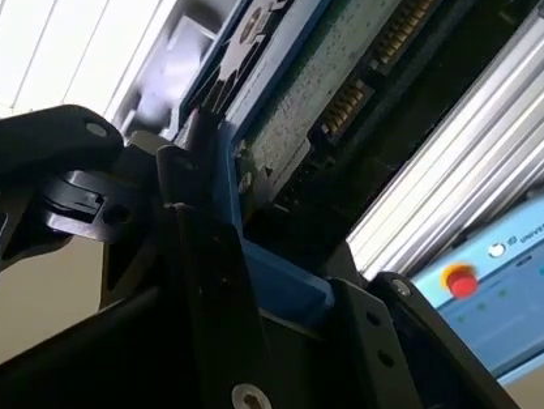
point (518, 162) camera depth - 21.5 inches
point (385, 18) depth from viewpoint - 4.1 inches
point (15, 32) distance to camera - 17.1 inches
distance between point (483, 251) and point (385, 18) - 19.9 inches
